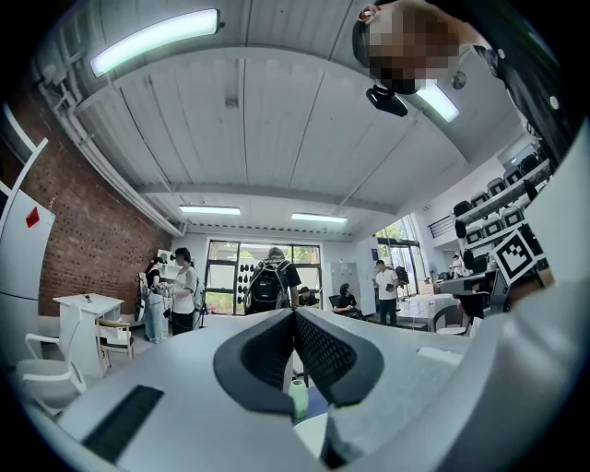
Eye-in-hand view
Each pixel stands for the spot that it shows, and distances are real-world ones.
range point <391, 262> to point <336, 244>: 2.9 meters
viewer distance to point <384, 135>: 1.5 meters
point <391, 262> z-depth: 5.5 meters
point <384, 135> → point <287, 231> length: 3.8 meters
